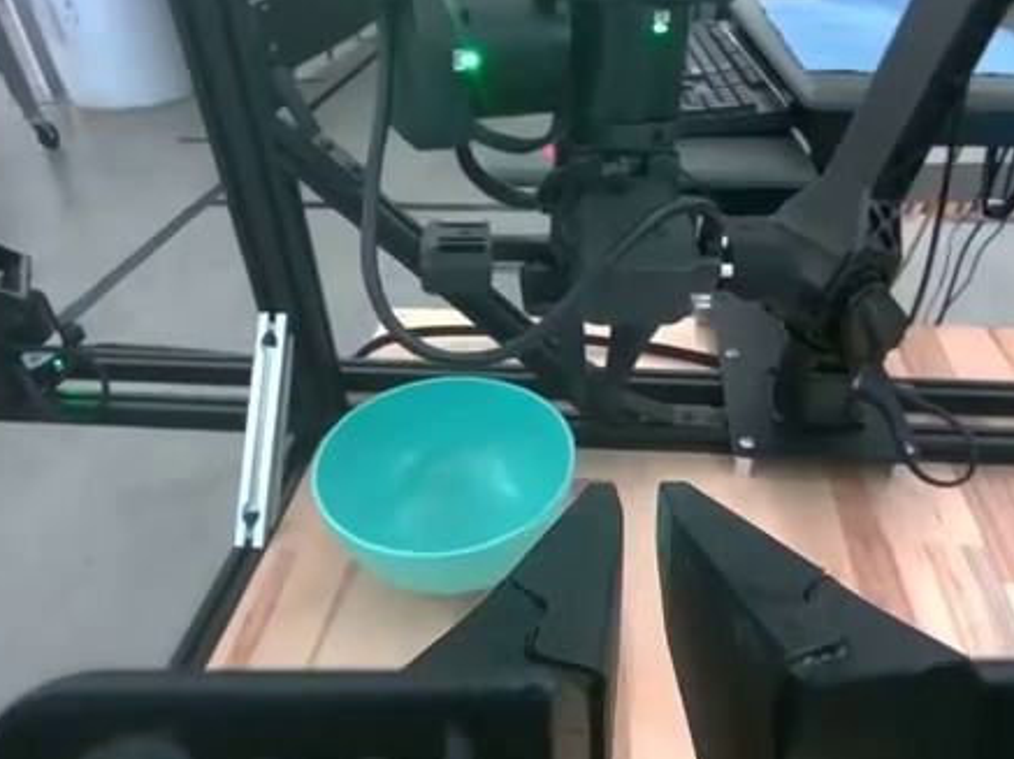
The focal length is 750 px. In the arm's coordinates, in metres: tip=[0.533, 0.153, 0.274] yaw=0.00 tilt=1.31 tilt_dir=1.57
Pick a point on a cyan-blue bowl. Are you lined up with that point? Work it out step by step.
Cyan-blue bowl: pixel (446, 465)
Where the gripper would land if it went straight down: below the picture
Gap right in the picture ~ -0.085 m
Gap up in the picture ~ 0.290 m
Picture right, in the arm's axes = (cos(yaw), sin(yaw)) = (cos(0.00), sin(0.00)) = (1.000, 0.000)
Picture up, in the arm's axes = (-sin(yaw), cos(yaw)) = (0.000, 1.000)
Move = gap right * picture right + gap up * picture up = -0.085 * (1.000, 0.000) + 0.290 * (0.000, 1.000) = (-0.085, 0.290) m
New position = tip + move = (0.533, 0.153) + (-0.085, 0.290) = (0.448, 0.443) m
Length of the move = sqrt((-0.085)**2 + 0.290**2) = 0.302 m
Lined up (within 0.02 m)? 0.302 >= 0.02, so no
